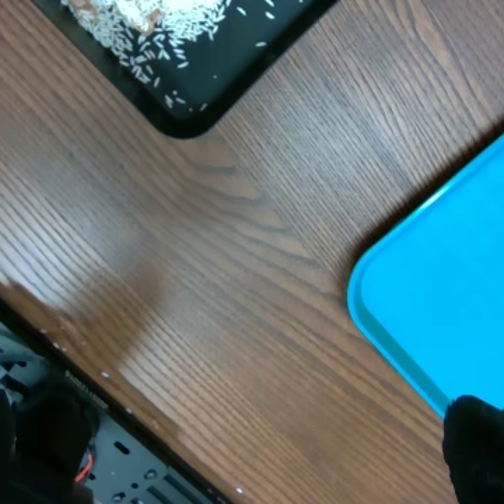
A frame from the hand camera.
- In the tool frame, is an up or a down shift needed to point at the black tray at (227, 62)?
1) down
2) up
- 2
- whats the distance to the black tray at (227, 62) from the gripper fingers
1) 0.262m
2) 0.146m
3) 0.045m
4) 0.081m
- 1
